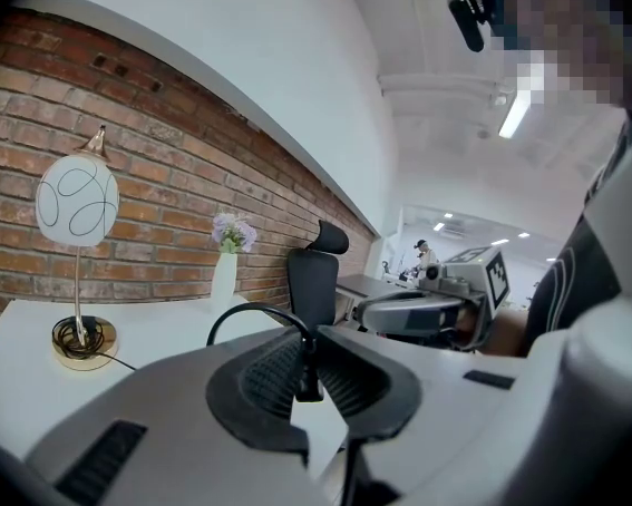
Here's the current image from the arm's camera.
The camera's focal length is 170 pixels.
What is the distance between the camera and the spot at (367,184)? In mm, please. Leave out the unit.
1416
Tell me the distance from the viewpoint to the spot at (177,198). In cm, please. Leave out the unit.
40.7
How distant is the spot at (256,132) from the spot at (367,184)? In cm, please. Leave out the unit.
111.5
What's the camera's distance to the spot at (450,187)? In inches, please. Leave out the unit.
87.6
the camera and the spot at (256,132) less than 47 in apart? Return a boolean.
true
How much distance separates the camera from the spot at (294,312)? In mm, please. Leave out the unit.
826
